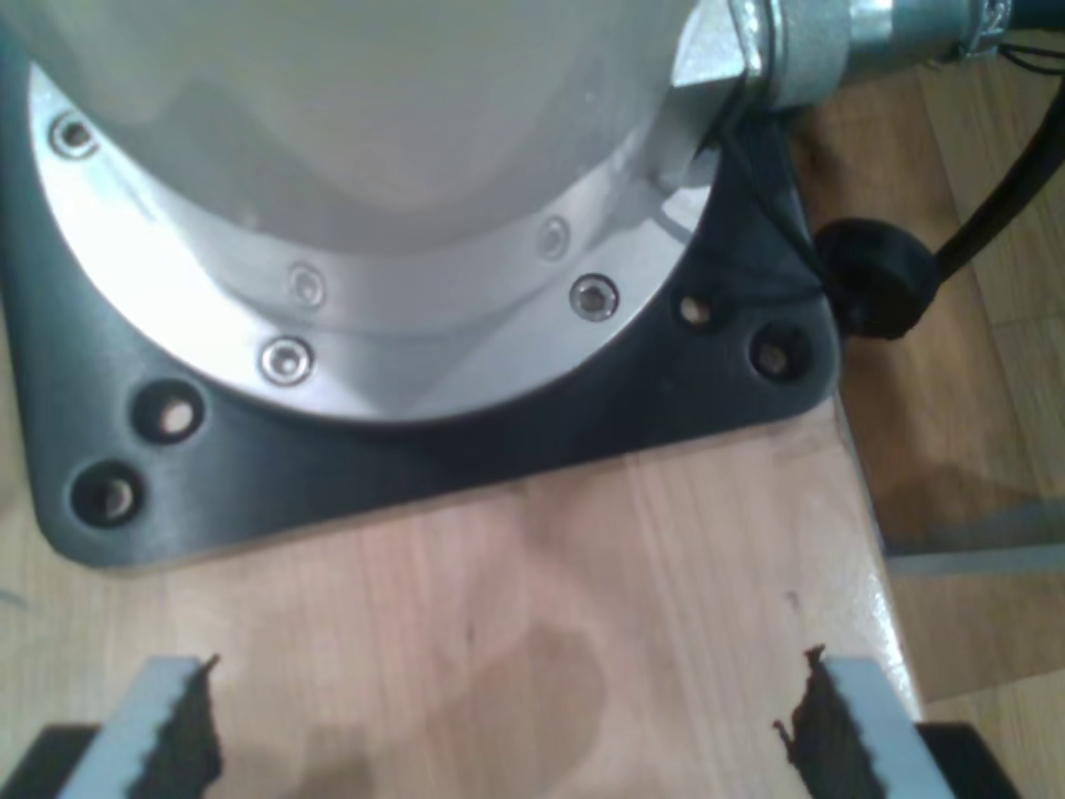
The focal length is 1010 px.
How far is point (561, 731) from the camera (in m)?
0.186
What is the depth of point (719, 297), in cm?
18.0
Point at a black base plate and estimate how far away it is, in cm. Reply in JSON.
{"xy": [260, 473], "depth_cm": 18.3}
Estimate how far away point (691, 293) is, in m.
0.177
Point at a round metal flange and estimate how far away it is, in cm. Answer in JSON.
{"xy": [153, 250], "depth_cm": 12.3}
